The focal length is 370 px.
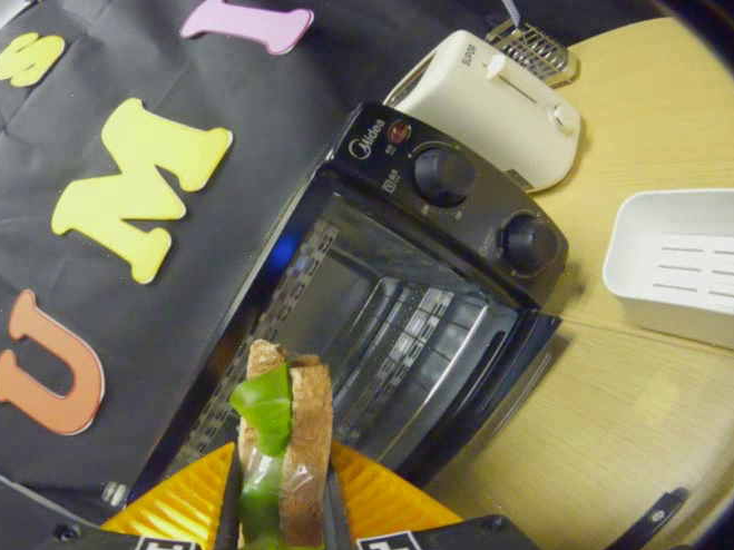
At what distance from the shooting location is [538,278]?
21.4 cm

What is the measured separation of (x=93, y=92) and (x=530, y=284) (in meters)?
0.869

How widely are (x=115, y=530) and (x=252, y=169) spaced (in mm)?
652

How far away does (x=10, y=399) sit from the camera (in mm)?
444

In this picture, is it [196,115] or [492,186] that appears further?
[196,115]

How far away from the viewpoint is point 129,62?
52.4 centimetres

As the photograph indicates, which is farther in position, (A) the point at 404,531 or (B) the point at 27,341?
(B) the point at 27,341

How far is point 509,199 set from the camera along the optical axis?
20.5 centimetres

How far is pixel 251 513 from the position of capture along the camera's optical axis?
0.088 meters

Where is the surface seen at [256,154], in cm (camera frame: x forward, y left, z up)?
(61.0, 19.1, 26.0)

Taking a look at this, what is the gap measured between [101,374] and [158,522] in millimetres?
702

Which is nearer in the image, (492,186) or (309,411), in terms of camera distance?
(309,411)

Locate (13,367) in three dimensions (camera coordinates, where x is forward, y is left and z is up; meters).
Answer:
(0.468, 0.756, -0.226)

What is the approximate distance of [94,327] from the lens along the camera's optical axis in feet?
1.819

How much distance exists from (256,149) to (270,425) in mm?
621

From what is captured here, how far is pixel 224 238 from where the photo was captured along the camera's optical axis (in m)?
0.615

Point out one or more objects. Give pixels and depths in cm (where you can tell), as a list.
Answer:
- white toaster [495, 106]: 27.0 cm
- white slotted tray [712, 266]
- wooden table [617, 439]
- sandwich [279, 449]: 10.4 cm
- electric oven [429, 271]
- oven door [506, 383]

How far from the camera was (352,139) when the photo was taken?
167mm
